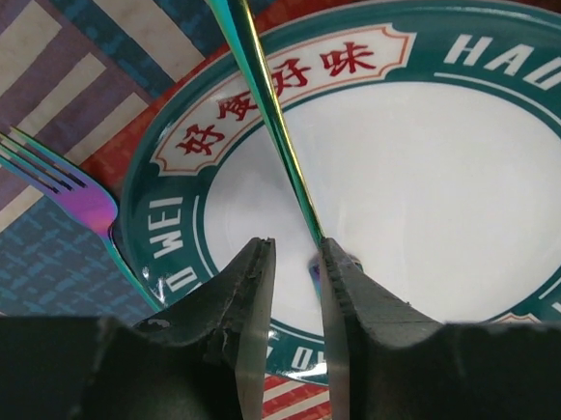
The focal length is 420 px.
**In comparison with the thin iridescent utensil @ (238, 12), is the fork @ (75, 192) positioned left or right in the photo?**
Left

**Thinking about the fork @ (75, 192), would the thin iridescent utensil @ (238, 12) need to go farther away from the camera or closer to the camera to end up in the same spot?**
Farther

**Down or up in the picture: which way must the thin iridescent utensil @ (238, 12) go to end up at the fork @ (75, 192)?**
Down

